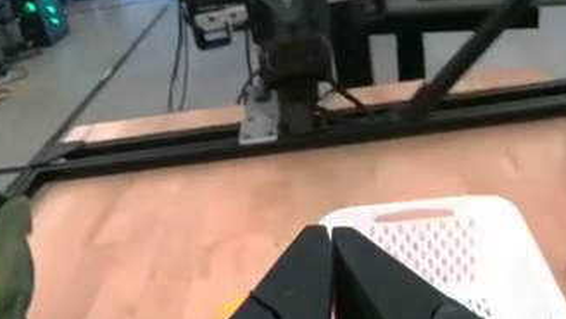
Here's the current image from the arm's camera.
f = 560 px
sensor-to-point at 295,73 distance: 68.4 cm
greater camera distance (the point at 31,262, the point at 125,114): the point at 125,114
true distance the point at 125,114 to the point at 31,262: 271.1 cm
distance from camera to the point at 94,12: 505.8 cm
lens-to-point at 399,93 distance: 78.3 cm
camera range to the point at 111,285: 54.3 cm
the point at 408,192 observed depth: 59.7 cm
